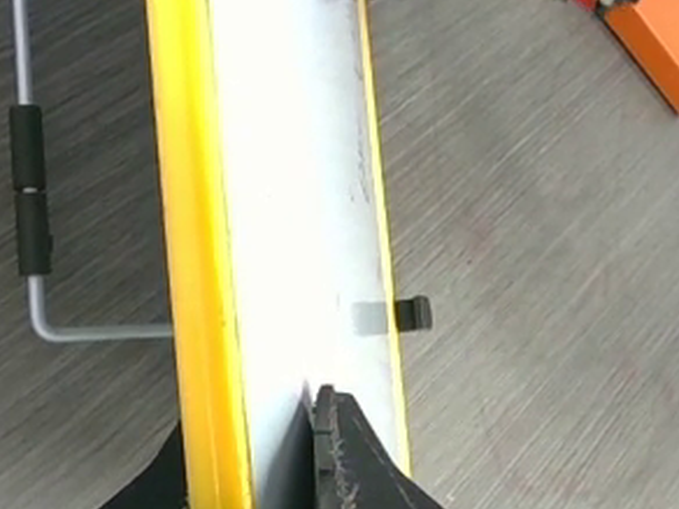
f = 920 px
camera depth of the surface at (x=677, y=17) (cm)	53.2
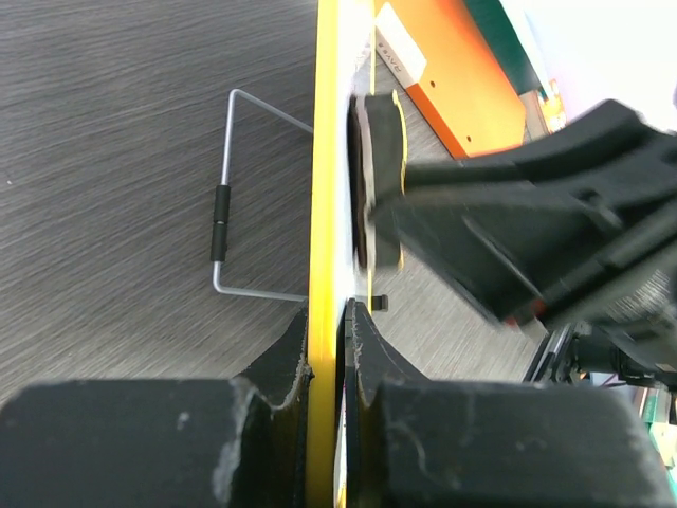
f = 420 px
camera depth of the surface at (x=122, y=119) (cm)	26.9
